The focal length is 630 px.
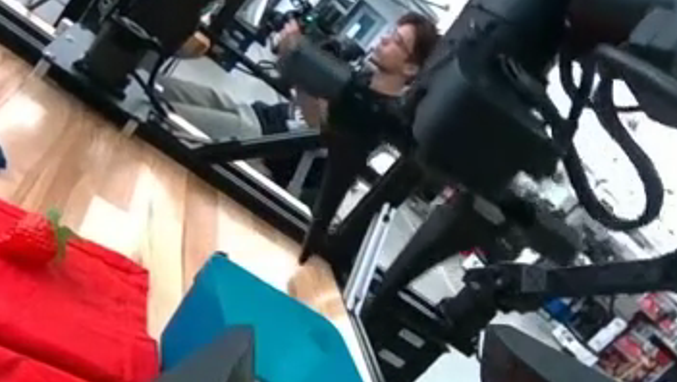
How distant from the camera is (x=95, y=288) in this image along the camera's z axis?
1.372 ft

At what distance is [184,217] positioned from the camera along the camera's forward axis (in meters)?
0.631

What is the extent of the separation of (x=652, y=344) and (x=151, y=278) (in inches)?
164.39

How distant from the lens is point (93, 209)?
1.679 ft

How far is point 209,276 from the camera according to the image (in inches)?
15.50

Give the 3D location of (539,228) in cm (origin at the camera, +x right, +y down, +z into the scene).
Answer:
(10.2, 2.0, 32.1)

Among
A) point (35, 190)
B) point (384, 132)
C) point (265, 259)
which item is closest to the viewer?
point (384, 132)

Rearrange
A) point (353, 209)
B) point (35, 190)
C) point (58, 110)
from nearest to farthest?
point (35, 190) → point (58, 110) → point (353, 209)

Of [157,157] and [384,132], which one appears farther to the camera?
[157,157]

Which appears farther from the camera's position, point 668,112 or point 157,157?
point 157,157

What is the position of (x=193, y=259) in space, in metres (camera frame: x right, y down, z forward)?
(-0.133, 0.063, 0.568)

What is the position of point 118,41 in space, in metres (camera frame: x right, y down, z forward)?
(-0.242, -0.163, 0.696)

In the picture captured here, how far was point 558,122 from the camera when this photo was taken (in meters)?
0.284

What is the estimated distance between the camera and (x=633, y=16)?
0.267m

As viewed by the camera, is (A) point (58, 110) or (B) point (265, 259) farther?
(B) point (265, 259)

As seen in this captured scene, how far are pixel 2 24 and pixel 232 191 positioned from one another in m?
0.307

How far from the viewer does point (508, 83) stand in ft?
0.980

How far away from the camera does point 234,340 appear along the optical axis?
0.095 meters

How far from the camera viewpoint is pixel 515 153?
0.887 feet

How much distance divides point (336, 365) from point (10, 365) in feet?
0.746

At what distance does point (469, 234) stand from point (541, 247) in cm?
3.7

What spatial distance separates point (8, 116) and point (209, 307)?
0.984 feet

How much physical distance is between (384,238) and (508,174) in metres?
0.554
